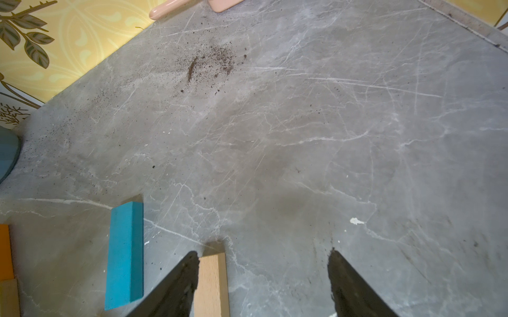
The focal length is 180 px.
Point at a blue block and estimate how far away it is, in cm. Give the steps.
Pixel: (124, 279)
Edge pixels: (108, 255), (143, 257)
Apparent size = √((143 − 108)² + (257 − 255)²) = 35 px
Real size ≈ 3.5 cm
Distance from the camera = focal length × real size / apparent size = 180 × 3.5 / 35 = 18.0 cm
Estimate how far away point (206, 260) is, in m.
0.157
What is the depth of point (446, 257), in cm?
12.7
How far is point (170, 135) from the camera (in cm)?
23.4
